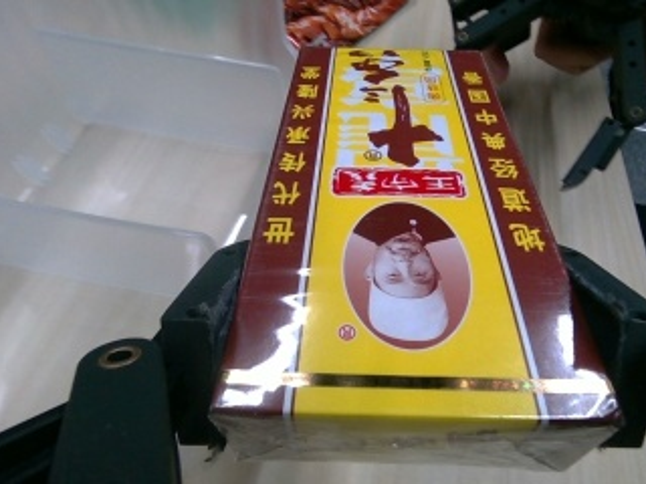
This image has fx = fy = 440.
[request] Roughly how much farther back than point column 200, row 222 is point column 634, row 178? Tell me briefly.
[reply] Roughly 37.5 in farther from the camera.
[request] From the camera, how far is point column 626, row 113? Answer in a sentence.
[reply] Its depth is about 7.8 in.
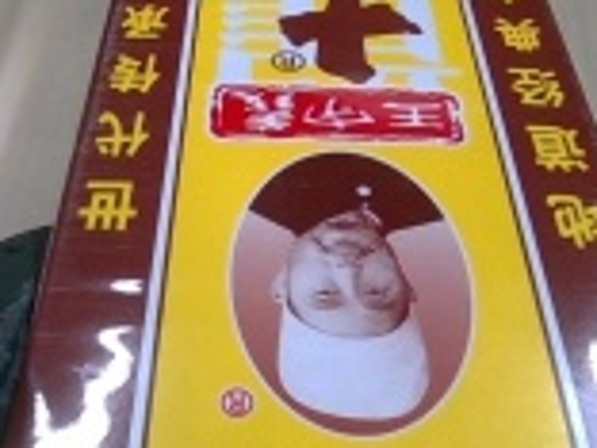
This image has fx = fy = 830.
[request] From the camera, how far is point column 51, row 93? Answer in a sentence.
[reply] Its depth is about 8.6 in.
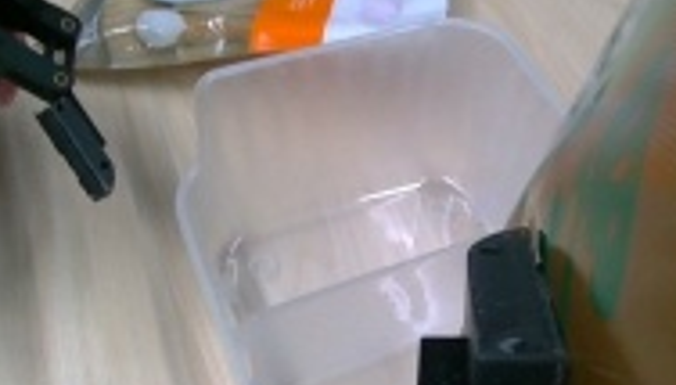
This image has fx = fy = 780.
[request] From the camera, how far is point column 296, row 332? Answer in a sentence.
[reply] Its depth is about 11.3 in.
